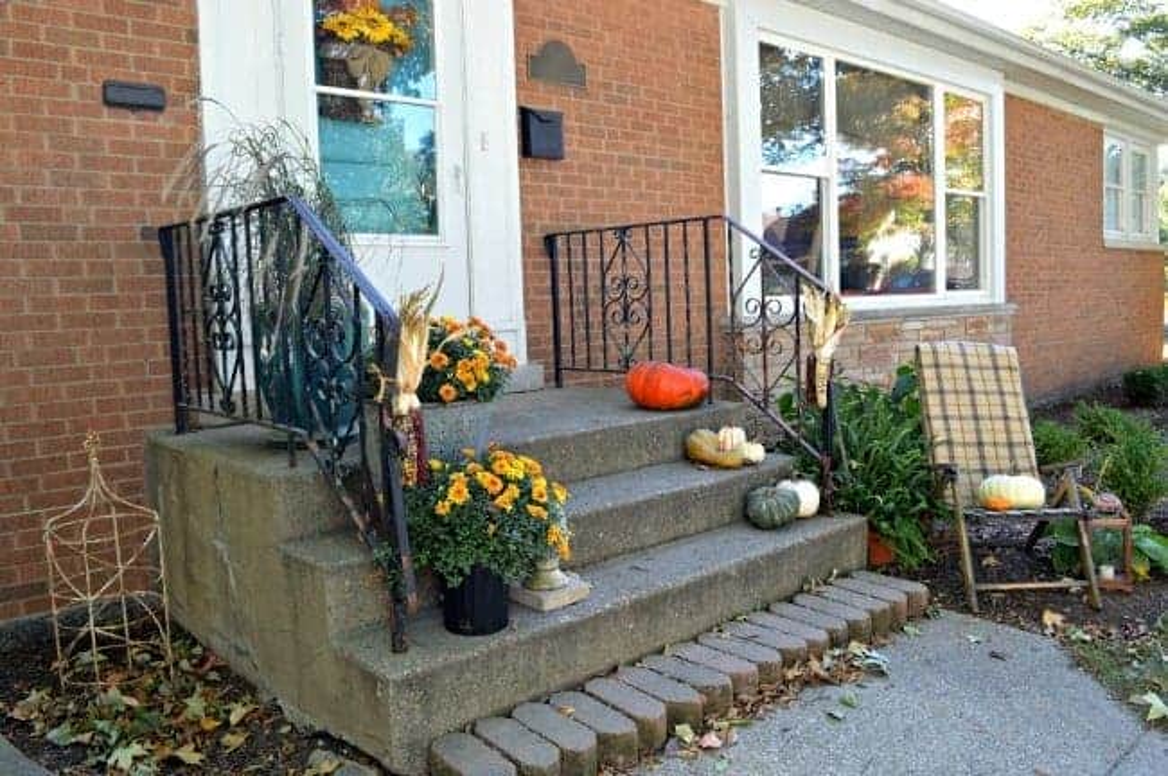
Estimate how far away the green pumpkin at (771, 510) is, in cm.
363.5
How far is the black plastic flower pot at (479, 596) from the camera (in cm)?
254.3
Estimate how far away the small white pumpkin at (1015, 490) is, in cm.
392.6
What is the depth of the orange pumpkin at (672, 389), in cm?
406.6
